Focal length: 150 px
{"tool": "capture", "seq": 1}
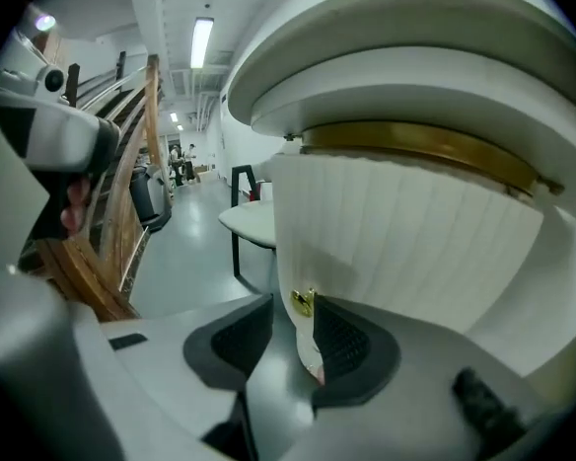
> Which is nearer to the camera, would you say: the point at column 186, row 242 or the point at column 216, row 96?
the point at column 186, row 242
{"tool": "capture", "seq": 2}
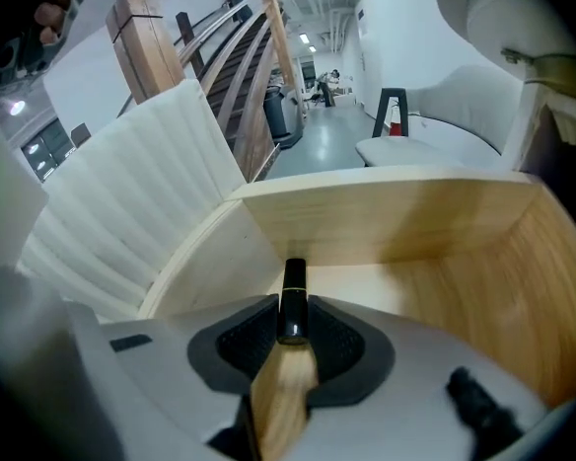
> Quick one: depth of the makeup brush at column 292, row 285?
12.5cm
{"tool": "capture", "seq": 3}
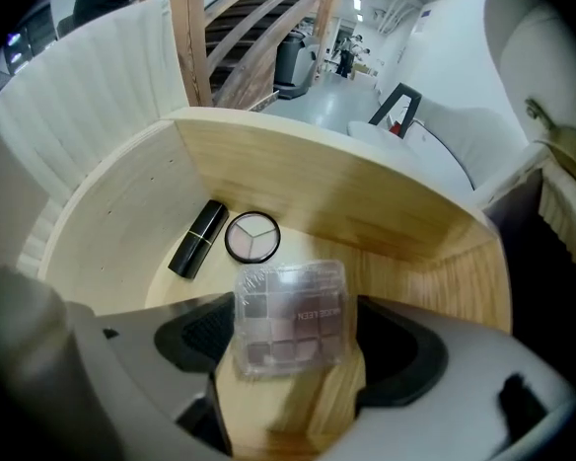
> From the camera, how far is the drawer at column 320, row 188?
8.8cm
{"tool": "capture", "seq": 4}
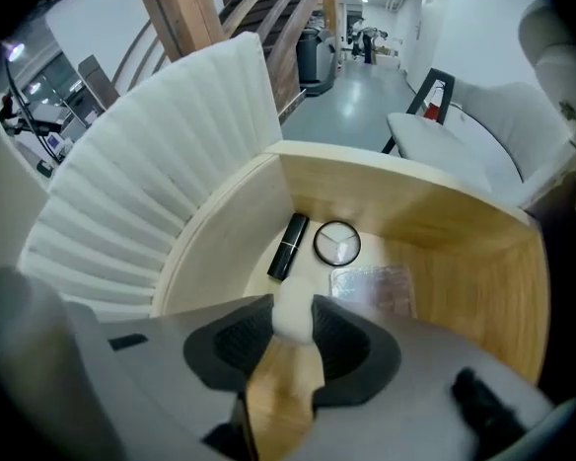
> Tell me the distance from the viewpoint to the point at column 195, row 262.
8.6cm
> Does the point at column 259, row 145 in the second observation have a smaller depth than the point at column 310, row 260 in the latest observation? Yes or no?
no
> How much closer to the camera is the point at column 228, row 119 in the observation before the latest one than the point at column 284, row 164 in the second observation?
135.4cm
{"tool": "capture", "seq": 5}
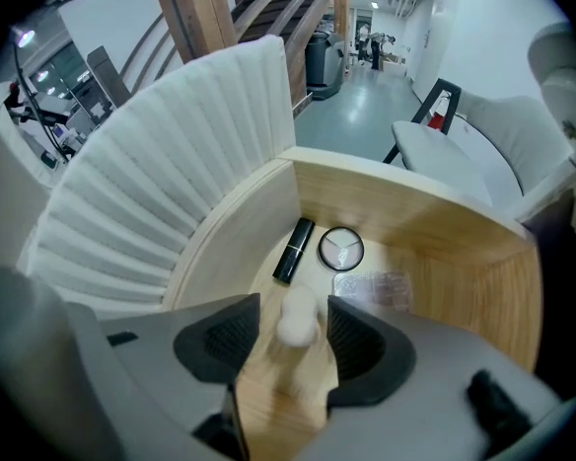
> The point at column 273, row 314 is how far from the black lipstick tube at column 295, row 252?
7.3cm
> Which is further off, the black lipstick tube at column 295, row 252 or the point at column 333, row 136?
the point at column 333, row 136
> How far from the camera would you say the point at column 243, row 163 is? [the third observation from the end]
8.6cm
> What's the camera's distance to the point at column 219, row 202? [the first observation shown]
217.7cm
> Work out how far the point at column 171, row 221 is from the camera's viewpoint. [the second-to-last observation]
7.5cm
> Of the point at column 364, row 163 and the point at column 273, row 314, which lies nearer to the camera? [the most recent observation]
the point at column 364, row 163
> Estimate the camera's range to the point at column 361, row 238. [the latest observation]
16.4cm
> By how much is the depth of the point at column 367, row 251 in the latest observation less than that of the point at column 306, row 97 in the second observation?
303.5cm
